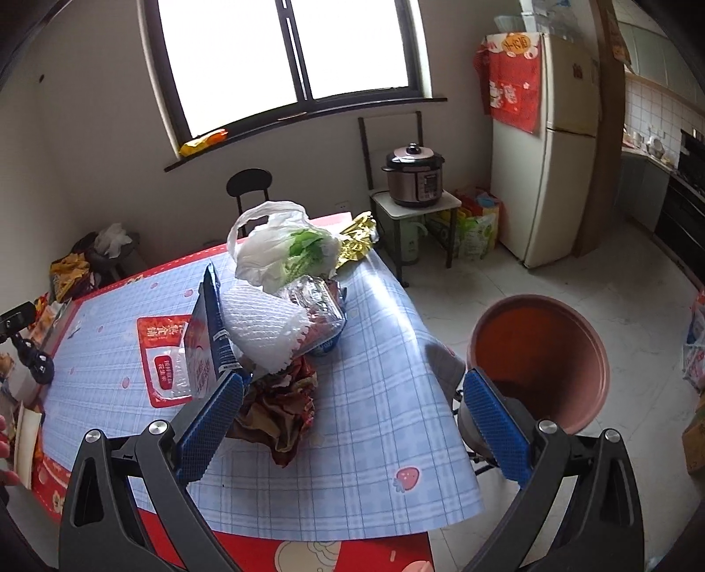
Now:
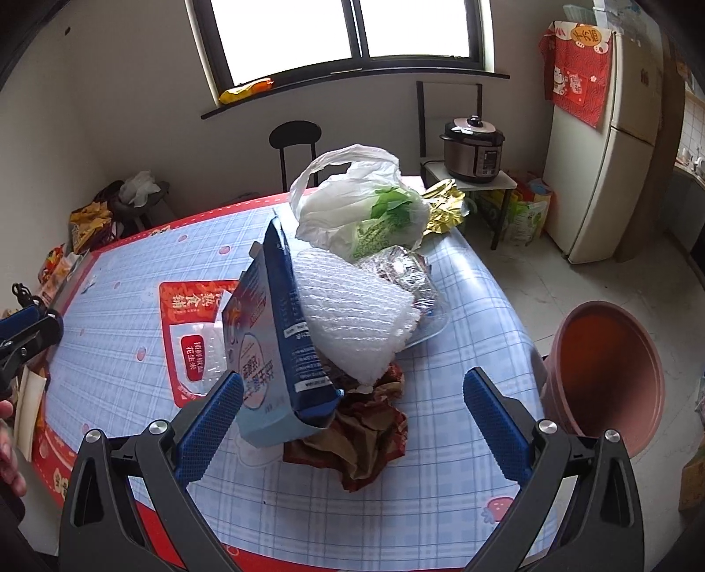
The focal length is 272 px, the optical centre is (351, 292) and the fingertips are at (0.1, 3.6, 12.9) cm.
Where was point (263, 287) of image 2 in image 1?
[203, 313]
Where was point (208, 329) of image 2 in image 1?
[175, 353]
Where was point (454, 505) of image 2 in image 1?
[371, 478]
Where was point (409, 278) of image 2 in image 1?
[310, 298]
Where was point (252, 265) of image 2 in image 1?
[198, 299]
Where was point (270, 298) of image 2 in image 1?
[207, 320]
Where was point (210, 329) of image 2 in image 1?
[176, 353]
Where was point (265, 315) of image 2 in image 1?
[205, 332]
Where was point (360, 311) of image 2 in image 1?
[261, 321]
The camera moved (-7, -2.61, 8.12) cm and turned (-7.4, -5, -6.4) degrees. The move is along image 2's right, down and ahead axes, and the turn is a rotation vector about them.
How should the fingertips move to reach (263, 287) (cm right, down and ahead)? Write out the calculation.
Match in image 1: (203, 313)
Lens distortion: too large to triangulate
Depth ≈ 19.4 cm
Right of the camera ≈ -6.5 cm
Down from the camera ≈ -0.4 cm
From the fingertips = (right, down, depth) - fingertips = (-6.5, -0.4, 19.4) - (0.1, 3.6, 12.9) = (-6.6, -4.0, 6.5) cm
If I closed now, would that point be between the fingertips? no
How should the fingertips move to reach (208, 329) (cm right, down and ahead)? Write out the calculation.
Match in image 1: (175, 353)
Lens distortion: too large to triangulate
Depth ≈ 26.3 cm
Right of the camera ≈ -15.4 cm
Down from the camera ≈ 4.0 cm
From the fingertips = (right, down, depth) - fingertips = (-15.4, 4.0, 26.3) - (0.1, 3.6, 12.9) = (-15.5, 0.4, 13.4) cm
If I closed now, would that point be between the fingertips? no
